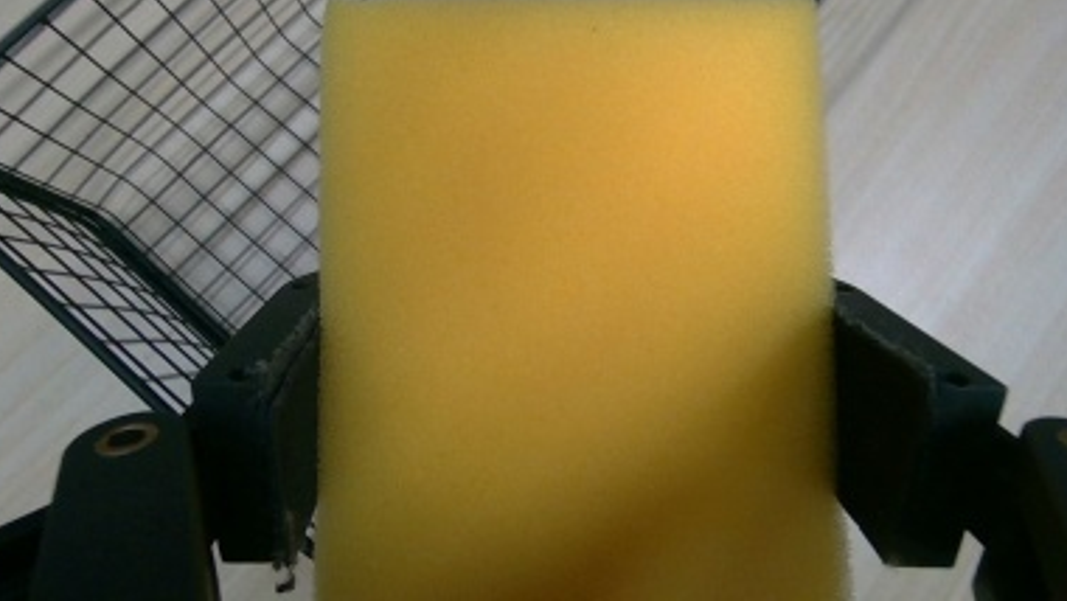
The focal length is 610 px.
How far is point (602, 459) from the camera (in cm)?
7.6
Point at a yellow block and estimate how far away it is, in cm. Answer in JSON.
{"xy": [577, 273], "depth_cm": 7.7}
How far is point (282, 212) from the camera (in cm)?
22.1
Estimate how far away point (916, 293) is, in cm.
22.3
